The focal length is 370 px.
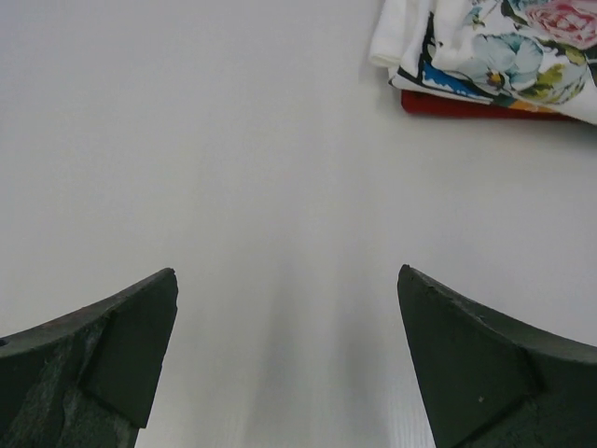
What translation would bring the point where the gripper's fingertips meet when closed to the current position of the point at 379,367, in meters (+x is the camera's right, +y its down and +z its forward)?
(0.055, 0.068, 0.081)

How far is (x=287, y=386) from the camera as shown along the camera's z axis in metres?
0.23

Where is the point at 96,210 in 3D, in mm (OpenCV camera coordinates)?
(-169, -14, 305)

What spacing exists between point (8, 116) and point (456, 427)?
1.545 feet

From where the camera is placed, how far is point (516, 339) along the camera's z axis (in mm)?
81

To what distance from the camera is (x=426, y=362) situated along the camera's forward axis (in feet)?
0.39

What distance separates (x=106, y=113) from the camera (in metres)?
0.36

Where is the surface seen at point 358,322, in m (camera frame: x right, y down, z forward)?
(0.040, 0.064, 0.243)

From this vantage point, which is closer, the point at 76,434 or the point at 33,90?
the point at 76,434

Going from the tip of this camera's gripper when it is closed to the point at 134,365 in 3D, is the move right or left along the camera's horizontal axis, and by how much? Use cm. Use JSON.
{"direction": "left", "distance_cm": 4.4}

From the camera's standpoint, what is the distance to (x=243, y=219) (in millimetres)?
289

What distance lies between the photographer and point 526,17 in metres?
0.28

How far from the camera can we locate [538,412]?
0.216 feet

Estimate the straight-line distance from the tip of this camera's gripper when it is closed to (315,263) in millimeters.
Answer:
119

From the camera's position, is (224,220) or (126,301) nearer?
(126,301)

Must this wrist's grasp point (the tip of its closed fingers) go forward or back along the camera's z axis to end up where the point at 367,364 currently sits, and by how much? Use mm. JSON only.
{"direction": "forward", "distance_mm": 82}

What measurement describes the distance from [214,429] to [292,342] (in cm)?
7.0

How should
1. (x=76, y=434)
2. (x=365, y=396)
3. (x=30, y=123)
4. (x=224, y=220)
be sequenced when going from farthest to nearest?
(x=30, y=123), (x=224, y=220), (x=365, y=396), (x=76, y=434)

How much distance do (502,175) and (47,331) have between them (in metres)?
0.31

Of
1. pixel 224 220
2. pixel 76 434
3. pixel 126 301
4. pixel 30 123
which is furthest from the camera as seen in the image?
pixel 30 123

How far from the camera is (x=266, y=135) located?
0.33 metres

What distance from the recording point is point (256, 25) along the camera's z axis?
0.41 meters

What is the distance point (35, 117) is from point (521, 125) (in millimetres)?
465

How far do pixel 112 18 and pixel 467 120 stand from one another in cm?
42.9

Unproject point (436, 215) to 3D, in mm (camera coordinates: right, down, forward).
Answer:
(104, -9, 276)

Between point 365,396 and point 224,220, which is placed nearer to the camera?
point 365,396

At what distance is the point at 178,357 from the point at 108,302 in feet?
0.51
